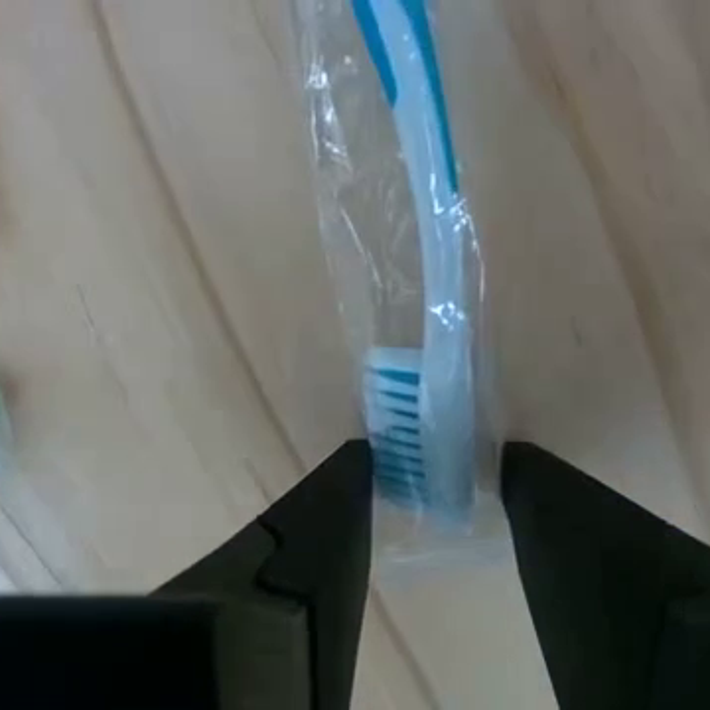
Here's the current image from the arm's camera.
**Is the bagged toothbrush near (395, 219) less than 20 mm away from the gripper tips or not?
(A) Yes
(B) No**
B

